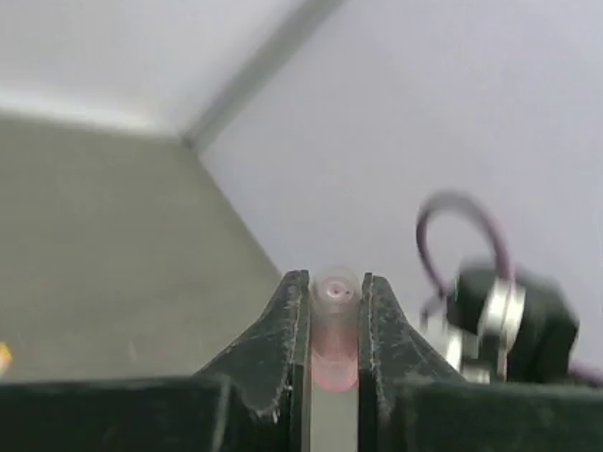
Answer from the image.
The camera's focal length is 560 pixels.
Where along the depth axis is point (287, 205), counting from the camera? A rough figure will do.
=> 0.88 m
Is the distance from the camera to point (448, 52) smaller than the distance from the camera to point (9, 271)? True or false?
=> False
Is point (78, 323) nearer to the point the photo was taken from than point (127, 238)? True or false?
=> True
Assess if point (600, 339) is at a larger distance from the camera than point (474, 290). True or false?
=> True
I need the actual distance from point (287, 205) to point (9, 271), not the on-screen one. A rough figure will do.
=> 0.45 m
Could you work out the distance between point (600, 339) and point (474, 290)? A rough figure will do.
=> 0.51 m
